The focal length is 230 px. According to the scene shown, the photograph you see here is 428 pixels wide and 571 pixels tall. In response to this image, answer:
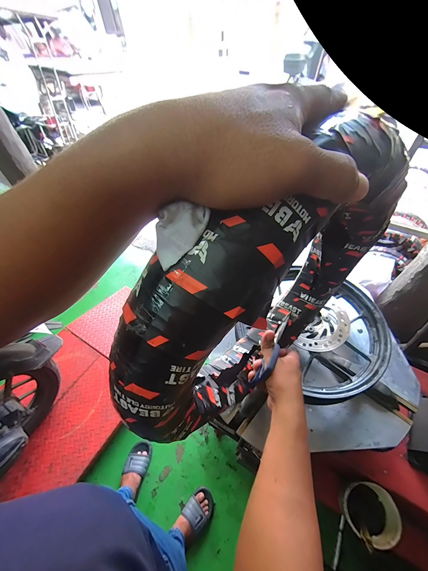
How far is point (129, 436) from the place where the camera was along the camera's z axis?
1192mm

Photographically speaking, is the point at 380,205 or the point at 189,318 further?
the point at 380,205

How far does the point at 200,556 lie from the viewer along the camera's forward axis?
3.039 feet

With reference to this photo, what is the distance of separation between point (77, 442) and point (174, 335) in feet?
4.28

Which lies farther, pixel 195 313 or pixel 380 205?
pixel 380 205

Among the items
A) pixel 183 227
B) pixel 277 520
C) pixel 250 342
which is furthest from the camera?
pixel 250 342

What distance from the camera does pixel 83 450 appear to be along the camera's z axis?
1061 mm

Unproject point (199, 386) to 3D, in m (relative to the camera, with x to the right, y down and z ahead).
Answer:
(-0.022, 0.151, 0.348)

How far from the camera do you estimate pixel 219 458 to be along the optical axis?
3.707 ft

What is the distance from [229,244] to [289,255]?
0.04 metres

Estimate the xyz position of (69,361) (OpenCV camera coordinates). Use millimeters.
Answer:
(-818, 429, 1320)

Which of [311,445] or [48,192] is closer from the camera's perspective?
[48,192]

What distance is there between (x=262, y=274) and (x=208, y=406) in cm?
27.0

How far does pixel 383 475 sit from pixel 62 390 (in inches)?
54.63

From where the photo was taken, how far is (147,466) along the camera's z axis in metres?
1.13

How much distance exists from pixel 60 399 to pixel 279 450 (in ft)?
4.23

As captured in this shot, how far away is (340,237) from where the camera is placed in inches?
15.27

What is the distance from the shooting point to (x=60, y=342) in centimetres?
108.9

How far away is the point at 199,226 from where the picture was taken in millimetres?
143

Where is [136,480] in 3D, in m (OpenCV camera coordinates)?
(-0.349, 0.879, 1.050)

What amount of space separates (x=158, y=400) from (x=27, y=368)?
1.06 meters

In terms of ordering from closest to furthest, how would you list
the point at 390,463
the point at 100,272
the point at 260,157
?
the point at 260,157 < the point at 100,272 < the point at 390,463

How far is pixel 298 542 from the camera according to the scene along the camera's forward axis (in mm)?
262
